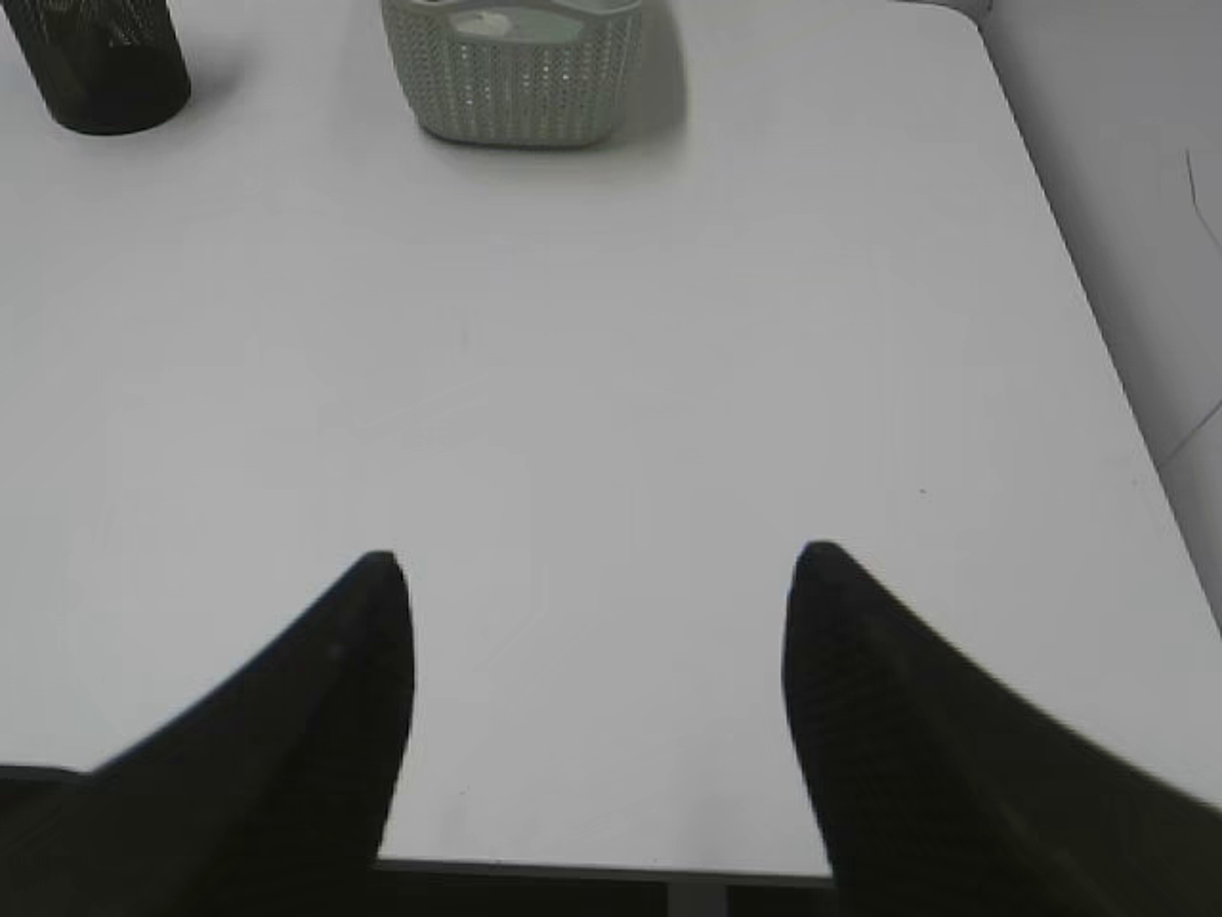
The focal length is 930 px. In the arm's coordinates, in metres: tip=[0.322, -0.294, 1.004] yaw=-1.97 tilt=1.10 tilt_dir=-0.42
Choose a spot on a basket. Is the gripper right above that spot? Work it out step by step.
Basket: at (493, 71)
Spot straight below the gripper: below the image
Offset right in the image: about -0.043 m
Offset up in the image: about 0.390 m
Image right, in the arm's axes = (cos(yaw), sin(yaw)) = (cos(-1.97), sin(-1.97)) = (-0.389, -0.921)
Image up, in the arm's axes = (-sin(yaw), cos(yaw)) = (0.921, -0.389)
Move = offset right * image right + offset up * image up = -0.043 * (-0.389, -0.921) + 0.390 * (0.921, -0.389) = (0.376, -0.112) m
New position = tip + move = (0.322, -0.294) + (0.376, -0.112) = (0.698, -0.406) m
Distance to move = sqrt(0.376^2 + (-0.112)^2) = 0.392 m
Lined up (within 0.02 m)? 0.392 >= 0.02, so no
